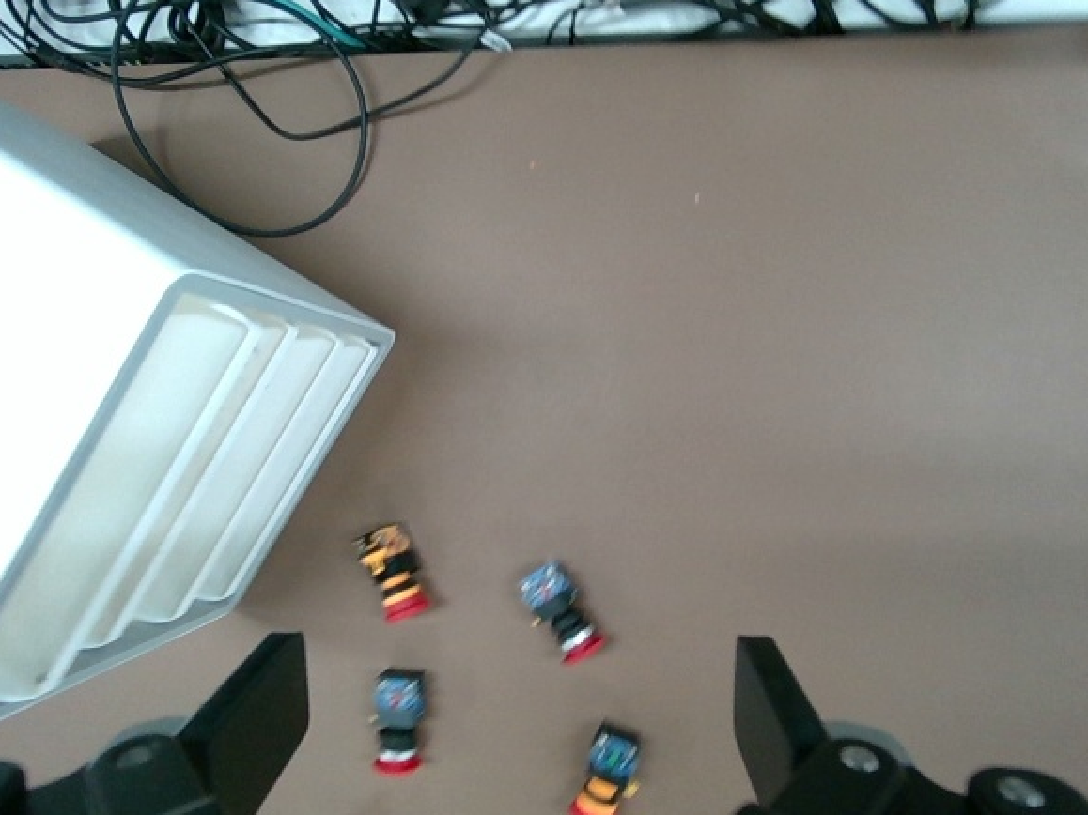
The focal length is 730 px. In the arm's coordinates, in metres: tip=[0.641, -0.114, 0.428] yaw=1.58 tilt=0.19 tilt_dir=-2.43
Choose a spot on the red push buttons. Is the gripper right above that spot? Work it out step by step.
Red push buttons: at (562, 607)
Where the gripper would land: (619, 507)
Error right in the image: about -0.045 m
Error up in the image: about -0.076 m
Image right, in the arm's axes = (cos(yaw), sin(yaw)) = (cos(1.58), sin(1.58)) = (-0.009, 1.000)
Image up, in the arm's axes = (-sin(yaw), cos(yaw)) = (-1.000, -0.009)
Move = error right * image right + error up * image up = -0.045 * (-0.009, 1.000) + (-0.076) * (-1.000, -0.009) = (0.076, -0.044) m
Goal = tip + move = (0.641, -0.114) + (0.076, -0.044) = (0.717, -0.158) m
Length of the move = sqrt(0.076^2 + (-0.044)^2) = 0.088 m
Lined up (within 0.02 m)? 0.088 >= 0.02, so no
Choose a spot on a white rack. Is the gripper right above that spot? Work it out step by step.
White rack: at (145, 451)
Where the gripper would land: (619, 507)
Error right in the image: about -0.250 m
Error up in the image: about 0.052 m
Image right, in the arm's axes = (cos(yaw), sin(yaw)) = (cos(1.58), sin(1.58)) = (-0.009, 1.000)
Image up, in the arm's axes = (-sin(yaw), cos(yaw)) = (-1.000, -0.009)
Move = error right * image right + error up * image up = -0.250 * (-0.009, 1.000) + 0.052 * (-1.000, -0.009) = (-0.050, -0.250) m
Goal = tip + move = (0.641, -0.114) + (-0.050, -0.250) = (0.591, -0.364) m
Length of the move = sqrt((-0.050)^2 + (-0.250)^2) = 0.255 m
Lined up (within 0.02 m)? 0.255 >= 0.02, so no
